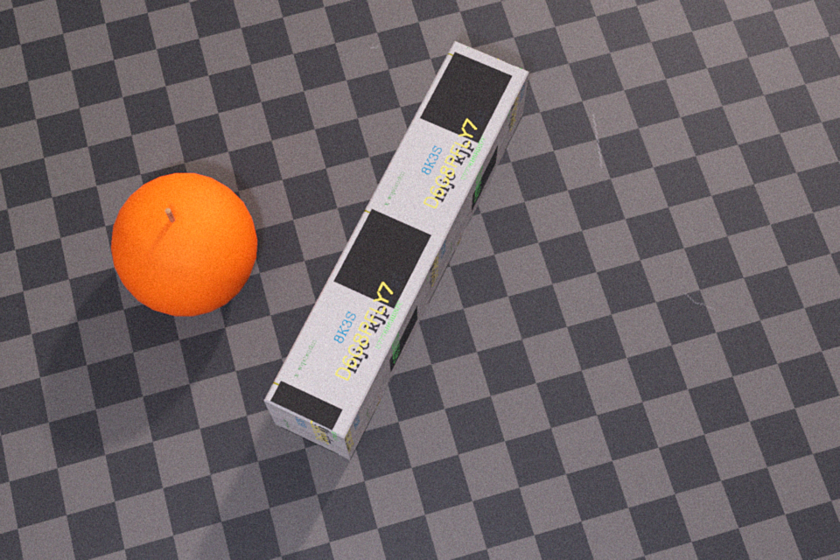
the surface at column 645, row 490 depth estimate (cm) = 57.2
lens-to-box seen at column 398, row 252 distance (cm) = 56.2
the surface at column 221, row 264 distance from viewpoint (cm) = 55.8
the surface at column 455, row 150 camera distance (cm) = 57.8
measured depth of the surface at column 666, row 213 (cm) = 61.6
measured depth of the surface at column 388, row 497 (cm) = 57.2
